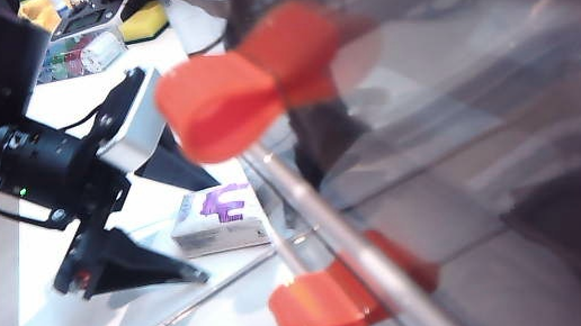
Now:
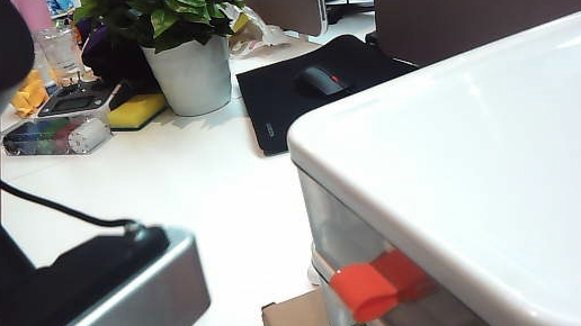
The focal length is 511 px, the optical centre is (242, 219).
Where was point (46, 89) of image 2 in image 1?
[58, 13]
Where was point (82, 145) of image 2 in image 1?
[96, 63]
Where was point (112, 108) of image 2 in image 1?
[124, 19]
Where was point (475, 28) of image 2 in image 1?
out of view
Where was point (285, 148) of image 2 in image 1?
hidden
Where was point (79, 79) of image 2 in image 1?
out of view
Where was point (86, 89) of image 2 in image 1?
[95, 4]
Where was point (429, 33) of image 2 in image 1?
out of view
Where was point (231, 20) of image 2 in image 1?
out of view
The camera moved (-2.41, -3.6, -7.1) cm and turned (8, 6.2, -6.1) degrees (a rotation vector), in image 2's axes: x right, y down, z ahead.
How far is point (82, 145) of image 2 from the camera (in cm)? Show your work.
In image 1: (96, 63)
Lens distortion: small
Corrected for the turn = (96, 63) rotated by (-8, -6.2, 6.1) degrees = (54, 117)
Shift in x = 54 − 82 = -28 px
Pixels from centre = 54 − 242 = -188 px
Depth = (focal length × move right − pixels from centre × move ahead) ÷ shift = (511 × (-2.41) − (-188) × (-7.1)) ÷ (-28) = (-1231.51 − 1334.8) ÷ (-28) = -2566.31 ÷ (-28) = 91.7 cm
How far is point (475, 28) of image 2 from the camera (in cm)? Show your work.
In image 1: out of view, so can't triangulate
Estimated depth ≈ 66.4 cm
